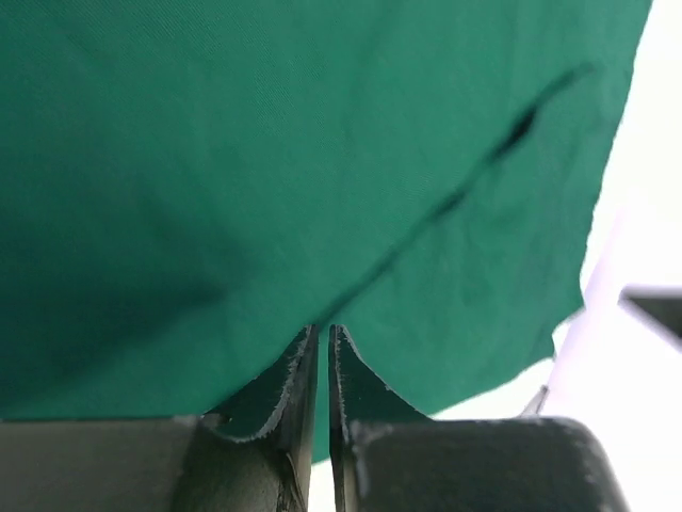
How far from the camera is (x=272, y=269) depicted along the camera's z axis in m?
0.17

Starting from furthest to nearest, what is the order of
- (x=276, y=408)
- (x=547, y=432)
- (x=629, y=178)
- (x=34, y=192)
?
(x=629, y=178)
(x=34, y=192)
(x=276, y=408)
(x=547, y=432)

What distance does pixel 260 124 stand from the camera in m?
0.14

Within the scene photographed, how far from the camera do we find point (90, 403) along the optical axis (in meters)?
0.13

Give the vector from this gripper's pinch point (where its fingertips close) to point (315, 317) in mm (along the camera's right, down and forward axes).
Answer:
(-7, 4, 55)

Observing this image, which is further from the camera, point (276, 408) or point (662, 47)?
point (662, 47)

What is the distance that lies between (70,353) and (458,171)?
215 millimetres

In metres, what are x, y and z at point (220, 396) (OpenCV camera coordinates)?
(-0.054, 0.058, 0.176)

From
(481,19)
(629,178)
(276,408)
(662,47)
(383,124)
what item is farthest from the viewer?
(629,178)

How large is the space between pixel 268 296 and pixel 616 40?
0.41 metres

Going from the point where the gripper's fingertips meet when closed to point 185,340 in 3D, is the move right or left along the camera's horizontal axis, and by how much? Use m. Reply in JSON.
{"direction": "left", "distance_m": 0.051}

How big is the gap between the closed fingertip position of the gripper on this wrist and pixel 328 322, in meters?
0.07

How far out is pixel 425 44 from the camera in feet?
0.61

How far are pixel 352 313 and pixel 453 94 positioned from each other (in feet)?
0.42

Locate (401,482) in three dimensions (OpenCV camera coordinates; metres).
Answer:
(0.004, 0.017, 0.031)

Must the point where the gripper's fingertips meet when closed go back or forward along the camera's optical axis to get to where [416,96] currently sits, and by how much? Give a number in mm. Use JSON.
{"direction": "forward", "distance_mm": 48}

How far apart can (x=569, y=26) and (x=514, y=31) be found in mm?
86

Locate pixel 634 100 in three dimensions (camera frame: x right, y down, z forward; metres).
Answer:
(0.359, -0.198, 0.514)

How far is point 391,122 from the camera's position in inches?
7.48

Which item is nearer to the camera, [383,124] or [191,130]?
[191,130]

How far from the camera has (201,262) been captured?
0.475 ft

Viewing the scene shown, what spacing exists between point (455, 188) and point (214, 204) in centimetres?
16.4

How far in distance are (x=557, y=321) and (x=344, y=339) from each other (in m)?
0.67

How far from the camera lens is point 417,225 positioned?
0.24 meters

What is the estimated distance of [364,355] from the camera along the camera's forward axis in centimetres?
25.3

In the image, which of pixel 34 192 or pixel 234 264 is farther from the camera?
pixel 234 264

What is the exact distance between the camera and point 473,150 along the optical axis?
0.26 metres
